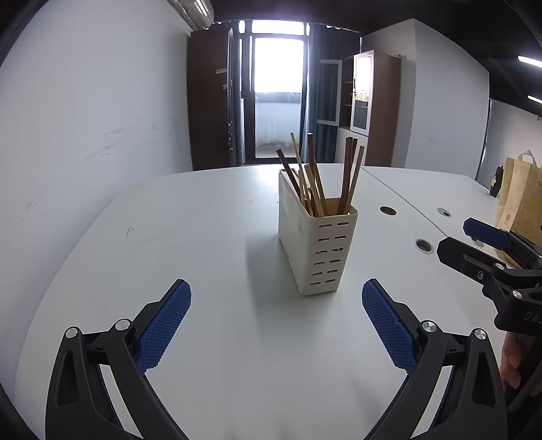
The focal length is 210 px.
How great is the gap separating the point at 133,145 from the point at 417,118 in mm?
2536

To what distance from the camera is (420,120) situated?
168.9 cm

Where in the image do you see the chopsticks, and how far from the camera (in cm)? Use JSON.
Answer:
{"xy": [316, 178], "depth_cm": 30.7}

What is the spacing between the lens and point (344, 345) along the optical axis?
276mm

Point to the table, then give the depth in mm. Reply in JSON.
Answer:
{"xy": [210, 237], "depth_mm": 516}

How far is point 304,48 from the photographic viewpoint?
7.744ft

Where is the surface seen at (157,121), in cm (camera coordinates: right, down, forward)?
(-80.6, -69.6, 122.7)

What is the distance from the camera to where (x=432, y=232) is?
0.523 metres

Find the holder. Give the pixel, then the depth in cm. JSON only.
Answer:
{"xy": [316, 244], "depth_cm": 30.0}

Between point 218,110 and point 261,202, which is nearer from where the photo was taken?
point 261,202

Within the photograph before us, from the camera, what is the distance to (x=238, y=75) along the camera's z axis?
2518mm

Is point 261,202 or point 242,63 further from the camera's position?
point 242,63

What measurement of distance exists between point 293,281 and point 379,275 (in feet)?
0.620

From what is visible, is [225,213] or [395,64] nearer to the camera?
[225,213]

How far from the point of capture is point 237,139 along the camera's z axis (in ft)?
9.737

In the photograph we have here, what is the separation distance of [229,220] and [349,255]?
0.328m

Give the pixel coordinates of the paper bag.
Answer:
[525, 195]

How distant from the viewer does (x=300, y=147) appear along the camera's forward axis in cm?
321.6

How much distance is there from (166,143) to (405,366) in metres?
1.764

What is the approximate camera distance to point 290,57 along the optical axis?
248.2 centimetres

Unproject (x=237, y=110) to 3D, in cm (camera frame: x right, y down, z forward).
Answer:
(-48.4, -156.6, 273.7)
